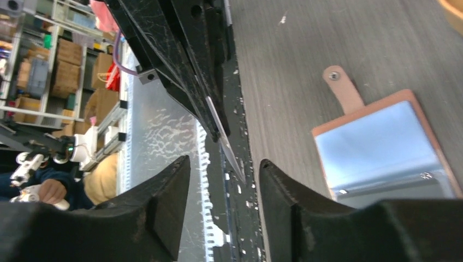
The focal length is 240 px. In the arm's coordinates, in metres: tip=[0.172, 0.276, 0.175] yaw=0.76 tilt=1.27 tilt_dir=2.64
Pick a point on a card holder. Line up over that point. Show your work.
Card holder: at (383, 160)
Where the gripper would land: (326, 177)
Offset right in the image: about 0.056 m
Offset up in the image: about 0.011 m
Image right, in the arm's axes = (cos(yaw), sin(yaw)) = (cos(0.76), sin(0.76)) = (0.725, 0.689)
Image up, in the arm's axes = (-sin(yaw), cos(yaw)) = (-0.689, 0.725)
Move = offset right * image right + offset up * image up = 0.056 * (0.725, 0.689) + 0.011 * (-0.689, 0.725) = (0.033, 0.047) m
New position = tip + move = (0.172, 0.276) + (0.033, 0.047) = (0.205, 0.323) m
Distance to move = sqrt(0.033^2 + 0.047^2) = 0.057 m
Lined up to begin with (within 0.02 m)? 0.057 >= 0.02, so no
